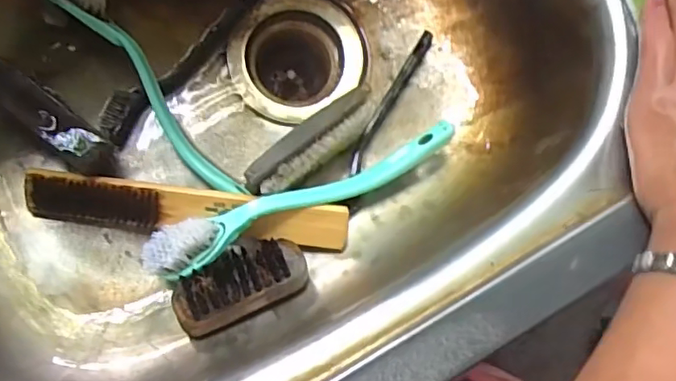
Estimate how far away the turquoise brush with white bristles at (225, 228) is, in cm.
40.7
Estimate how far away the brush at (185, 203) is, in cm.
40.8
